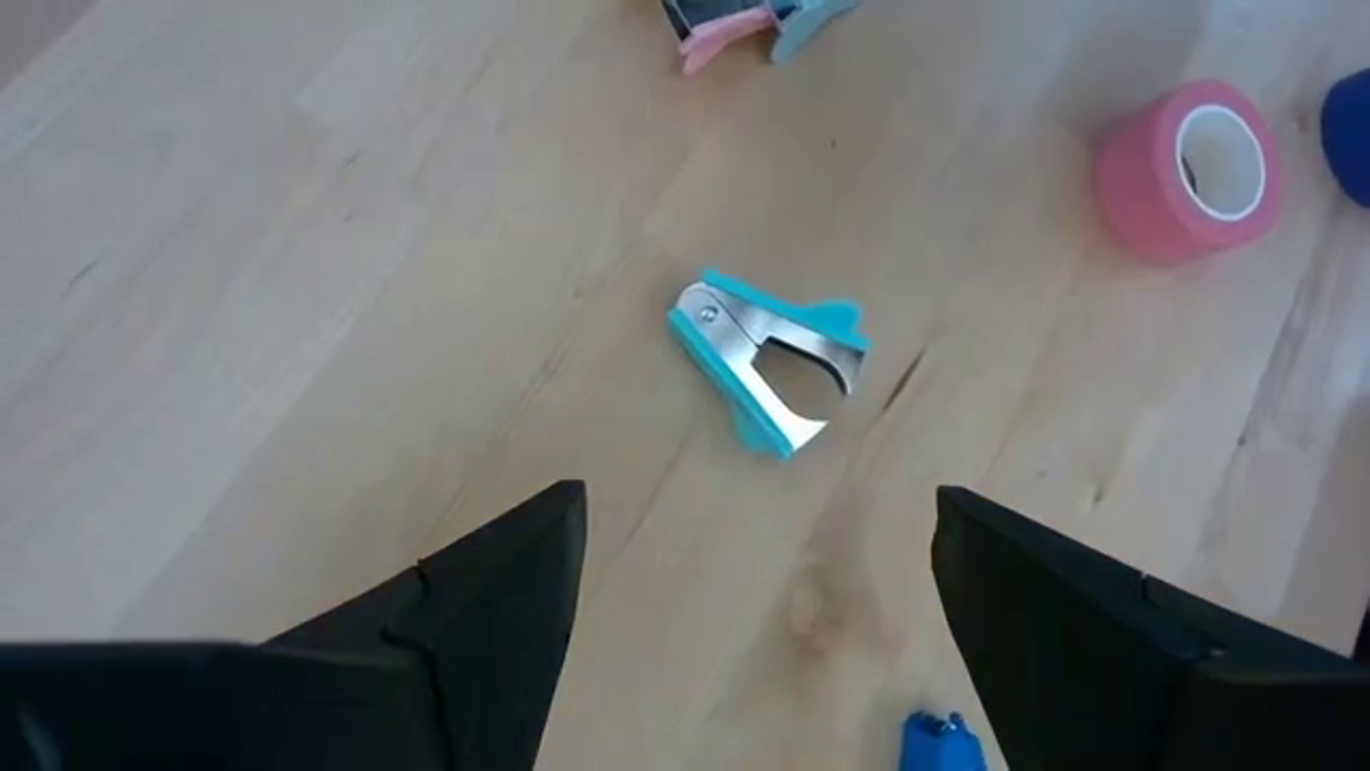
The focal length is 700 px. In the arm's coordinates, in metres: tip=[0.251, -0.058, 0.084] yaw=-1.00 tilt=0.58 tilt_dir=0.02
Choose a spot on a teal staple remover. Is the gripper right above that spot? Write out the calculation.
Teal staple remover: at (724, 318)
Spot straight below the gripper: (622, 502)
Offset right in the picture: about 0.025 m
Offset up in the picture: about 0.052 m
Picture right, in the arm's axes = (cos(yaw), sin(yaw)) = (cos(-1.00), sin(-1.00)) = (0.540, -0.841)
Picture up, in the arm's axes = (-sin(yaw), cos(yaw)) = (0.841, 0.540)
Move = offset right * picture right + offset up * picture up = 0.025 * (0.540, -0.841) + 0.052 * (0.841, 0.540) = (0.057, 0.007) m
Target = tip + move = (0.251, -0.058) + (0.057, 0.007) = (0.308, -0.051) m
Length of the move = sqrt(0.057^2 + 0.007^2) = 0.057 m
Lined up (within 0.02 m)? 0.057 >= 0.02, so no
